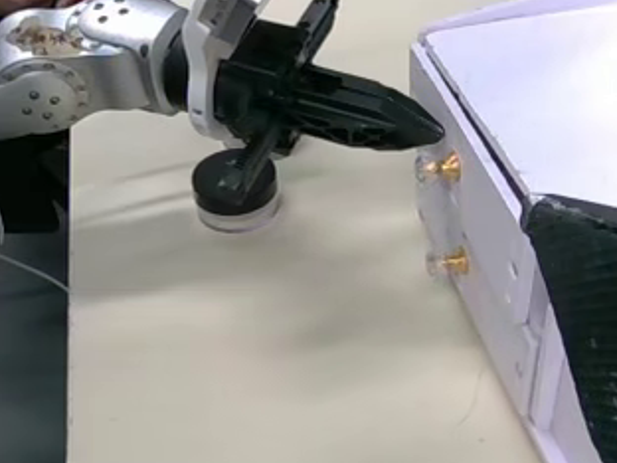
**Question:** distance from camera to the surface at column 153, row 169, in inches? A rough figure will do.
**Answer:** 21 inches

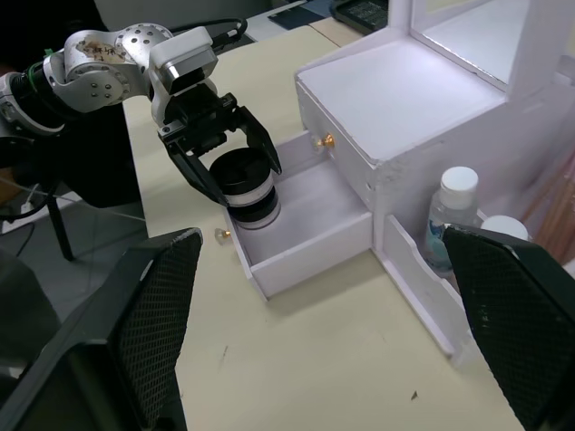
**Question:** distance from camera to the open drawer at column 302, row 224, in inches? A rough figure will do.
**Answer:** 15 inches

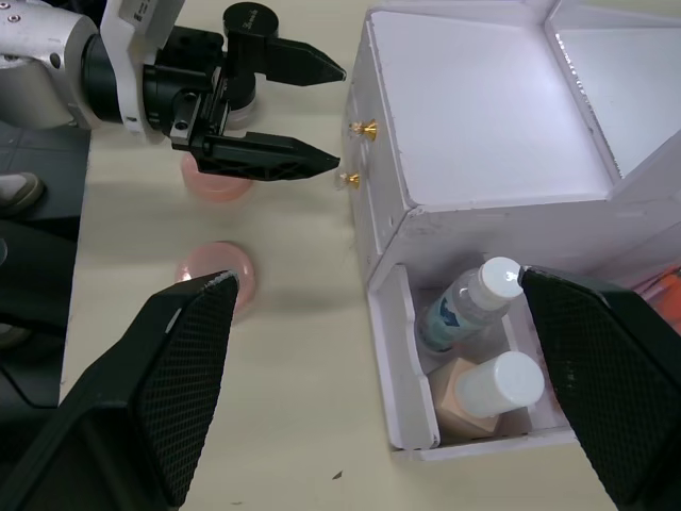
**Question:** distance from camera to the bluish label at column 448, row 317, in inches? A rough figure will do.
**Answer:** 9 inches

